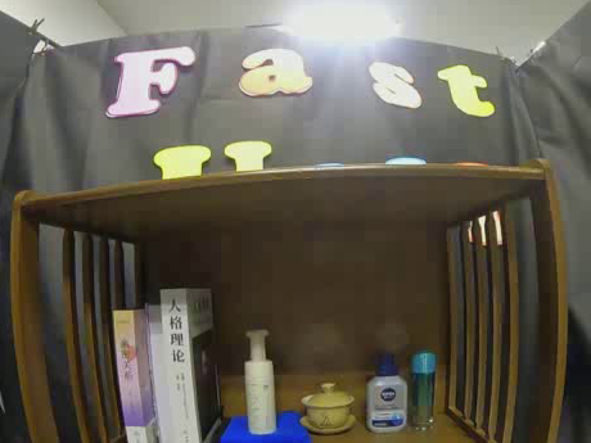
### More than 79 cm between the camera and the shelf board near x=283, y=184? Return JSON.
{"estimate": false}

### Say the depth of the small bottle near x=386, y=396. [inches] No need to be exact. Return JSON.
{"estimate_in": 23}

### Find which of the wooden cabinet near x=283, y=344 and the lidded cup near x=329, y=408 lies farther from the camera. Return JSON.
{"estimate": "wooden cabinet"}

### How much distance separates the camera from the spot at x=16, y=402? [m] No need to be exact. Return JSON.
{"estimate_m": 0.82}

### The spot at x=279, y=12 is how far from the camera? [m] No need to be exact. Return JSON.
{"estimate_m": 2.31}

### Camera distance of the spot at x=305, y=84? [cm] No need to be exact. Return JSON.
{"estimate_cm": 153}

